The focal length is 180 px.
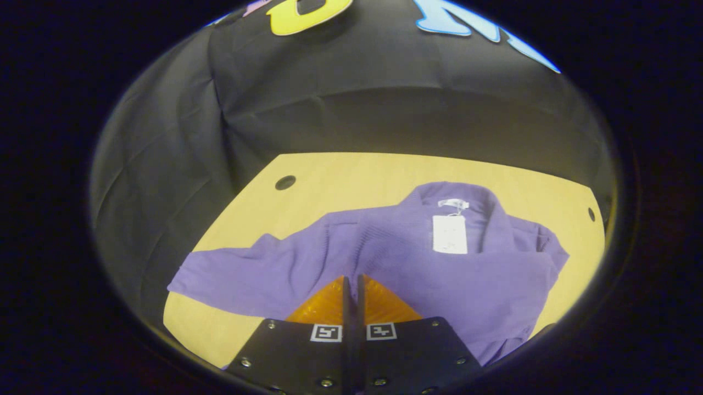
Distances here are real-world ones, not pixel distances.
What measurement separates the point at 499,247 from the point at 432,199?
0.463ft

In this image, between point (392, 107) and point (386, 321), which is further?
point (392, 107)

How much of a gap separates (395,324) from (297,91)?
54.2 cm

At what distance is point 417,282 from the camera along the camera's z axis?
0.17 m

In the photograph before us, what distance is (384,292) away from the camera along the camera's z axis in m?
0.11

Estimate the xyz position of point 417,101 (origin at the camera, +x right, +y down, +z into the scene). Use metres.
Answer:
(0.138, -0.240, 0.297)

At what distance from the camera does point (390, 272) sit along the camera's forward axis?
0.642ft

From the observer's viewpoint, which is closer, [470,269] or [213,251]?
[470,269]

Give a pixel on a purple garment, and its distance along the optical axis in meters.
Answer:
(439, 280), 0.170 meters

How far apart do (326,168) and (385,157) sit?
15.0 cm

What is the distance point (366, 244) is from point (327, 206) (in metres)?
0.13

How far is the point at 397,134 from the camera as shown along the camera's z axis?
38.5 centimetres

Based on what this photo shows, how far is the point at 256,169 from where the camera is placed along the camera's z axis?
747 millimetres

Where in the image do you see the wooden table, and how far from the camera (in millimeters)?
[340, 181], 377 millimeters

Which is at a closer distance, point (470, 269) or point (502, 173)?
point (470, 269)

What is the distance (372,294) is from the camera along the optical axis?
107mm

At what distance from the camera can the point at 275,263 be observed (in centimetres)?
23.1

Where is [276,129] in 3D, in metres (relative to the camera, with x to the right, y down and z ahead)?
(-0.258, -0.279, 0.513)

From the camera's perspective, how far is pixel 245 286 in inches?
8.02
